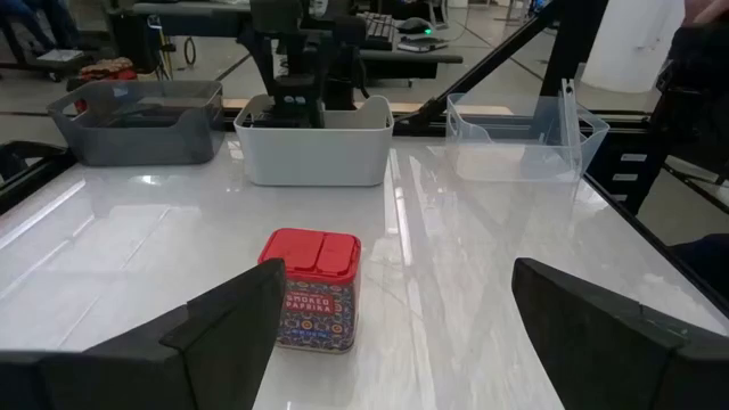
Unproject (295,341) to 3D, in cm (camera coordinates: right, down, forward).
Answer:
(-5.4, 9.8, 27.3)

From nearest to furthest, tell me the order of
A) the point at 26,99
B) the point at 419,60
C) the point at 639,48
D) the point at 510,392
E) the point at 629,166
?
the point at 510,392, the point at 629,166, the point at 419,60, the point at 26,99, the point at 639,48

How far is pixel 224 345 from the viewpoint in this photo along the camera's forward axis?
0.071 meters

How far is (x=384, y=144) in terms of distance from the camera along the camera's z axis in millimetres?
443

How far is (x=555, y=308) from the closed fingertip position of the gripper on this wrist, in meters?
0.041

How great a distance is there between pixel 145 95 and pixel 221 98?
0.417 feet

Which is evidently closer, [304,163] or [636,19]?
[304,163]

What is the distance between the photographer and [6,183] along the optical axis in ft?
1.386

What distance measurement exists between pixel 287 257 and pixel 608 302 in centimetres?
19.6

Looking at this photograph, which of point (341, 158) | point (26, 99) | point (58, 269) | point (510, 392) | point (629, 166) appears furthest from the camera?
point (26, 99)

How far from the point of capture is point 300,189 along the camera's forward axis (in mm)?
468

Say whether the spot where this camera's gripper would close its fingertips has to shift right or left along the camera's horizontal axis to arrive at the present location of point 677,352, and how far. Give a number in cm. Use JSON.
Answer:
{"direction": "right", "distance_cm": 3.8}

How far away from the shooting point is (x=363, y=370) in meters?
0.265

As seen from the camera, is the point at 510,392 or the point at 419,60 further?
the point at 419,60

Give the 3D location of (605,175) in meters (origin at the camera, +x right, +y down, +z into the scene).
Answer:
(0.437, -0.060, 0.673)

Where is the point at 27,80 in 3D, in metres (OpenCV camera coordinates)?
(-3.186, -1.200, 3.423)

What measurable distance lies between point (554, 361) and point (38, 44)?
4.576 m

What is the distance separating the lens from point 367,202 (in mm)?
451

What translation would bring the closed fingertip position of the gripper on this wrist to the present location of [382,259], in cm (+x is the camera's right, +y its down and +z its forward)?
(0.4, 3.1, 25.7)

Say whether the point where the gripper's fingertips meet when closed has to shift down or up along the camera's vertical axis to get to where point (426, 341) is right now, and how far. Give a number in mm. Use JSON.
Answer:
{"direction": "down", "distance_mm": 85}

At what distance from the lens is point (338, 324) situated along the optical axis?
10.11 inches

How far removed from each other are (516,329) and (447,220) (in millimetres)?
154

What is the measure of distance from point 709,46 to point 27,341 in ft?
3.003

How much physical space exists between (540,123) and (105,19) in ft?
13.074

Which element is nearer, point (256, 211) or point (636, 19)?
point (256, 211)

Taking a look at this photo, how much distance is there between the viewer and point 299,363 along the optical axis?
0.880 ft

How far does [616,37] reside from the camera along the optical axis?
10.857 ft
